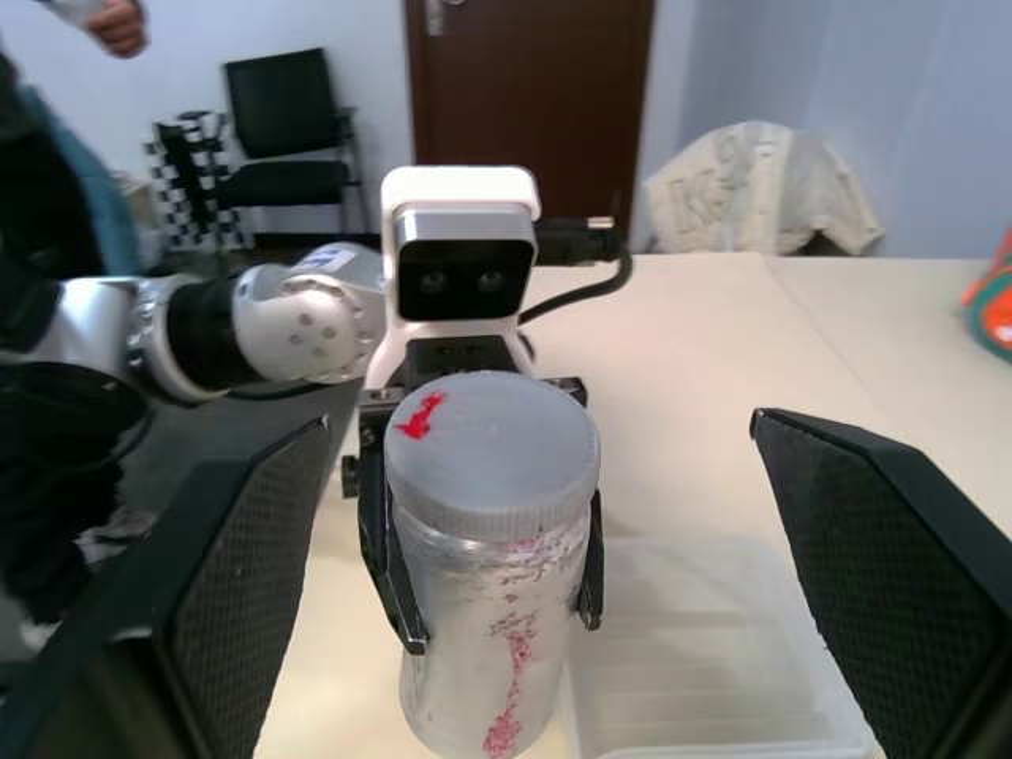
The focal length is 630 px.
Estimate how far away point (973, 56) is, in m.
0.87
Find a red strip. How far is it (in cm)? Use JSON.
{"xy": [416, 427], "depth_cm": 13.5}
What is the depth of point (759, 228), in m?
1.21
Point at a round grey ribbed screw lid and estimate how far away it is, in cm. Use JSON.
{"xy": [494, 451], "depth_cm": 12.9}
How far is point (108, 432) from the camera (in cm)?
30.2
